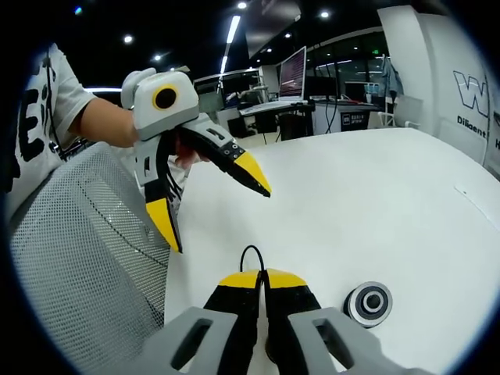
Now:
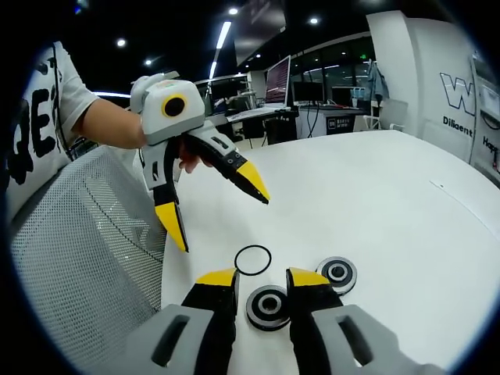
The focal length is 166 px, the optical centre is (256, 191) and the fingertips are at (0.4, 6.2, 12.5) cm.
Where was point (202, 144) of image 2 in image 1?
[197, 136]
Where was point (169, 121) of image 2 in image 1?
[161, 114]
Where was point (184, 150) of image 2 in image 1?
[180, 145]
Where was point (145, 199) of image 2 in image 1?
[139, 198]
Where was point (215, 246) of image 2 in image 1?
[214, 247]
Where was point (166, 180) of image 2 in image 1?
[157, 176]
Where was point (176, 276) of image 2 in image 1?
[177, 282]
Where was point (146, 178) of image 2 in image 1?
[138, 174]
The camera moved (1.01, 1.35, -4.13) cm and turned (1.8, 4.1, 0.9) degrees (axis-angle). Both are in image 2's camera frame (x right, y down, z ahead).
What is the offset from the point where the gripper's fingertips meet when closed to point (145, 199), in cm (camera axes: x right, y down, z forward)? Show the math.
In image 1: (139, 198)
Lens distortion: too large to triangulate
Estimated depth ≈ 24.7 cm
Right of the camera ≈ -19.8 cm
Down from the camera ≈ 1.4 cm
From the fingertips = (right, down, depth) − fingertips = (-19.8, 1.4, 24.7) − (0.4, 6.2, 12.5) = (-20.2, -4.8, 12.2) cm
Between the fingers? no
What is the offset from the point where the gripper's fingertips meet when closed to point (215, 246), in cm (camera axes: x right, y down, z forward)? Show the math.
In image 1: (214, 247)
Lens distortion: too large to triangulate
Estimated depth ≈ 20.4 cm
Right of the camera ≈ -5.4 cm
Down from the camera ≈ 7.1 cm
From the fingertips = (right, down, depth) − fingertips = (-5.4, 7.1, 20.4) − (0.4, 6.2, 12.5) = (-5.8, 0.9, 7.9) cm
Between the fingers? no
